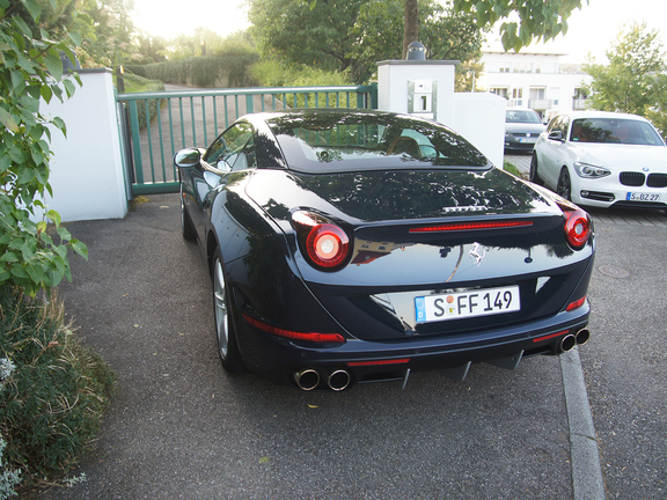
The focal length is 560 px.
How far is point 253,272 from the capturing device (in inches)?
97.5

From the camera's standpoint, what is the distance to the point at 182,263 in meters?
5.20

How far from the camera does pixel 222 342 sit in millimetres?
3175

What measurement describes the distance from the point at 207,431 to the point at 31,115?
1.62m

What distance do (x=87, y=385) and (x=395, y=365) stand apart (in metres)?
1.50

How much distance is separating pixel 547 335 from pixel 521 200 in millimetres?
635

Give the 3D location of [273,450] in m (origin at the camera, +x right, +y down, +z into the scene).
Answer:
(-0.27, 0.91, 2.52)

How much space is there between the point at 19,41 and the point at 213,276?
5.13 feet

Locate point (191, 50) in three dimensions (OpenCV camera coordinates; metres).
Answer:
(-16.89, -23.78, 66.23)

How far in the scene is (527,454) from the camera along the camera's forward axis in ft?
8.28

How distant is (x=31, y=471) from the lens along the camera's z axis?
229cm

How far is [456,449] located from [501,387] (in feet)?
2.26

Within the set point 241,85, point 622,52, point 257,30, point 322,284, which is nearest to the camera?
point 322,284

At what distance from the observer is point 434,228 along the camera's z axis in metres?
2.31

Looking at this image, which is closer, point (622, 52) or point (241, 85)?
point (622, 52)

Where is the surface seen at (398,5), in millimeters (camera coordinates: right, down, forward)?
(2447, -9171, 20965)

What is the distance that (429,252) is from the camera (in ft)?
7.55

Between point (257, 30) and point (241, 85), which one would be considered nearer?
point (257, 30)

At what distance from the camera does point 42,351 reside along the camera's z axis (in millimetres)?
2510

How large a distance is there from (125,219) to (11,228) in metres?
4.52

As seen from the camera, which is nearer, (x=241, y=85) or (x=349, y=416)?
(x=349, y=416)

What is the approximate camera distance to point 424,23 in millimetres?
21671

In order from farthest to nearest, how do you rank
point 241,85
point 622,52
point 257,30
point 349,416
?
1. point 241,85
2. point 257,30
3. point 622,52
4. point 349,416
